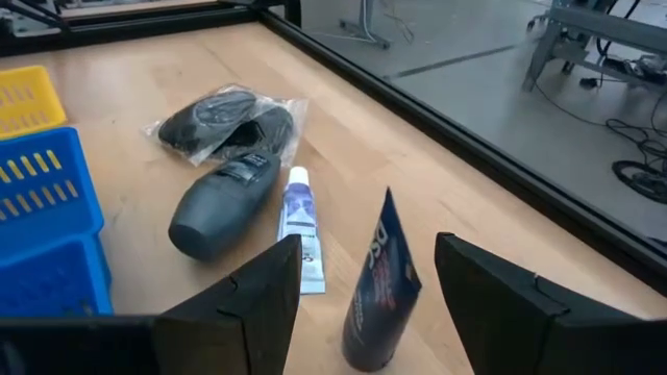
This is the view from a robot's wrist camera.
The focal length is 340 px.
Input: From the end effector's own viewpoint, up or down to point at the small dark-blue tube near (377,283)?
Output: down
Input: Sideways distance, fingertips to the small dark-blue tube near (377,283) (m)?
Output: 0.006 metres to the right
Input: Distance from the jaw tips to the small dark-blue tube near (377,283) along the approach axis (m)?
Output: 0.016 metres
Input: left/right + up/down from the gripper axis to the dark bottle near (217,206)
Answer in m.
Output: 0.084 metres to the left, 0.027 metres down
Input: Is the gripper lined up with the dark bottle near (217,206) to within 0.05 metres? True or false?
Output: false
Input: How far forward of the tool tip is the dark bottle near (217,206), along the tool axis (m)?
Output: 0.096 metres
